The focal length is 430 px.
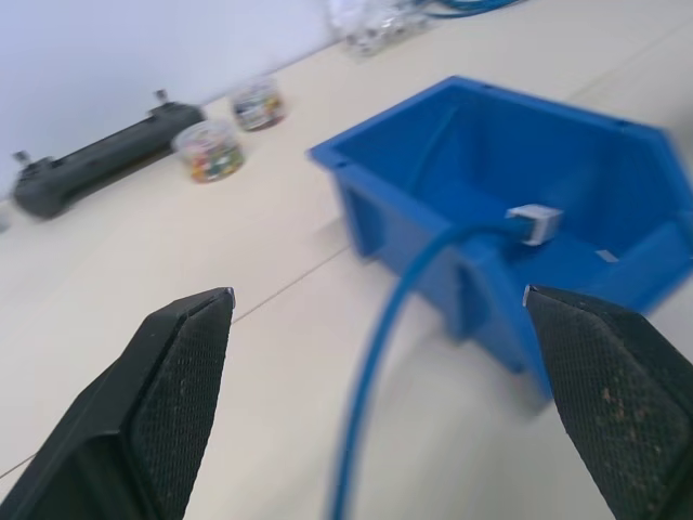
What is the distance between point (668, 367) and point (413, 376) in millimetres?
164

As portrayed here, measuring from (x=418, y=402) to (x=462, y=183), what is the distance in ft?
0.586

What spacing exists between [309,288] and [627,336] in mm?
232

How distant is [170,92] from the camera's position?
60.1cm

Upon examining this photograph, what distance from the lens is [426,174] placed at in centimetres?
31.3

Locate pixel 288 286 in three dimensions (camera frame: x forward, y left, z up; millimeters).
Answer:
(299, 40, -17)

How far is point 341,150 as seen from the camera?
0.273m

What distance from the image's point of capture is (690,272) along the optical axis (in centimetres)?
19.3

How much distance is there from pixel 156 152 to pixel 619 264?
1.674 feet

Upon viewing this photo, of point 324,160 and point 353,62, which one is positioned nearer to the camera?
point 324,160

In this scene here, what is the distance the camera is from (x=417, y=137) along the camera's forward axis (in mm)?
297

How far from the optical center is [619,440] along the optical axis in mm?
67

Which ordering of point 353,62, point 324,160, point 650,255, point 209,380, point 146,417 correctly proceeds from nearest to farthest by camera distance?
1. point 146,417
2. point 209,380
3. point 650,255
4. point 324,160
5. point 353,62

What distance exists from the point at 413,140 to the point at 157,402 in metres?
0.266

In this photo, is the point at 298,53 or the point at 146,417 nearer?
the point at 146,417

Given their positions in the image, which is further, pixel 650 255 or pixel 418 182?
pixel 418 182

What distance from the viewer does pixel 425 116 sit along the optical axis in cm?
29.3

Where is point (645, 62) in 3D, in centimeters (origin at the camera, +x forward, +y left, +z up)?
(40.7, -29.0, 19.4)

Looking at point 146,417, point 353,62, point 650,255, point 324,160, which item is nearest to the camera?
point 146,417

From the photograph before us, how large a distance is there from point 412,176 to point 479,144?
0.165 ft

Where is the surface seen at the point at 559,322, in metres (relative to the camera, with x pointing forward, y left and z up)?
(0.086, -0.043, -0.012)

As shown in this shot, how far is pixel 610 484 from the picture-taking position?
0.069 metres

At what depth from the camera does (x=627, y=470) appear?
6.5cm
